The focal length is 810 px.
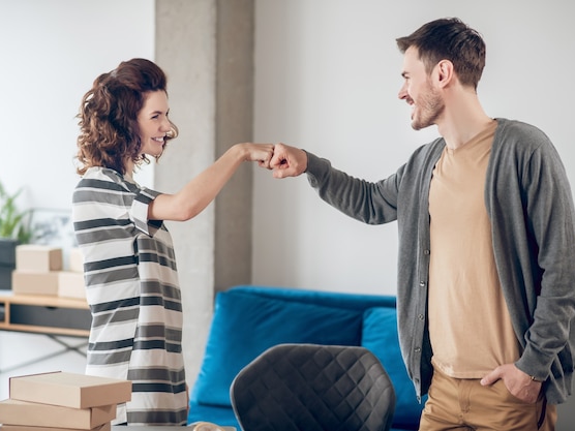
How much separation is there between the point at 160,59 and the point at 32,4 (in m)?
1.32

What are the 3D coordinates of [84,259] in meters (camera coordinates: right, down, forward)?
(-0.54, 0.12, 2.15)

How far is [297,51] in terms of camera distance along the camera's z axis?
4.22 metres

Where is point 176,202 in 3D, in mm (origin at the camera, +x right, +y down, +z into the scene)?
(-298, -36, 2156)

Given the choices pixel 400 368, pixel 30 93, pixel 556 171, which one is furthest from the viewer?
pixel 30 93

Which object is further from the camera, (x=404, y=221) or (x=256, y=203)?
(x=256, y=203)

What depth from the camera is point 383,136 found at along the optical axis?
4.03m

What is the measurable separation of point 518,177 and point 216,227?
7.24 ft

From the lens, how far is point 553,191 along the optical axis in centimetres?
202

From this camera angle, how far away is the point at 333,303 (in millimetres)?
3873

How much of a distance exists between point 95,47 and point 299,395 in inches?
115

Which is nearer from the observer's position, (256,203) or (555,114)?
(555,114)

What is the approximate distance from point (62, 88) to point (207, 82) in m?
1.25

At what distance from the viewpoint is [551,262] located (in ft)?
6.57

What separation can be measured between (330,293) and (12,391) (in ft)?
7.62

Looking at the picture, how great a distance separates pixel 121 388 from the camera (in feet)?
5.92

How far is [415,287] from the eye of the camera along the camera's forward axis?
228cm

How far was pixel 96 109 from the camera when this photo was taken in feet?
7.33

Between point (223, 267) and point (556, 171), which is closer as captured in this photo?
point (556, 171)

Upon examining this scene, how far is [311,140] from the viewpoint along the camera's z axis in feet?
13.7

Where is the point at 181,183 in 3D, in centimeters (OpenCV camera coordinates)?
(-53, -16, 402)

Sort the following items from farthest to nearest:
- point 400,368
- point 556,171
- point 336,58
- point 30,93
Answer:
point 30,93
point 336,58
point 400,368
point 556,171

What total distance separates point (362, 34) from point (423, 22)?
1.05 feet
